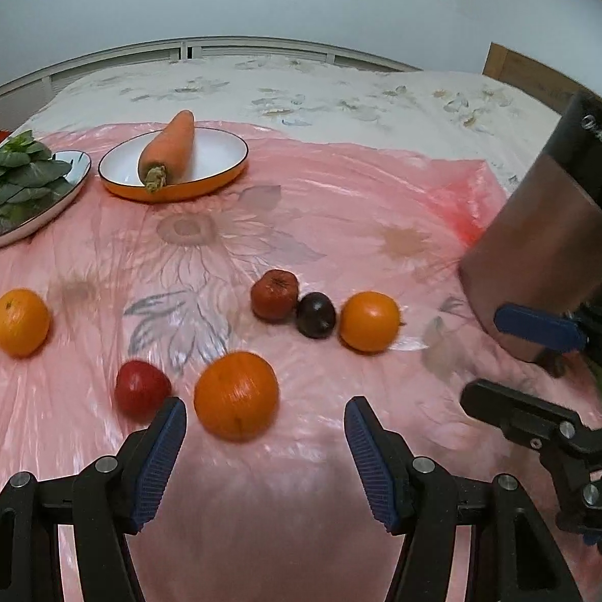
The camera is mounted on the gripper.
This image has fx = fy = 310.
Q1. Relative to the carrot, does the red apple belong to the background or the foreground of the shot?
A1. The foreground

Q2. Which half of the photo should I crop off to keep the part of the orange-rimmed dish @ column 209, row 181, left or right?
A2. Right

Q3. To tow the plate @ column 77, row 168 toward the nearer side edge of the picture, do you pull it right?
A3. No

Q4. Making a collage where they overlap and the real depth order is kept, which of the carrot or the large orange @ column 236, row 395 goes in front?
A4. The large orange

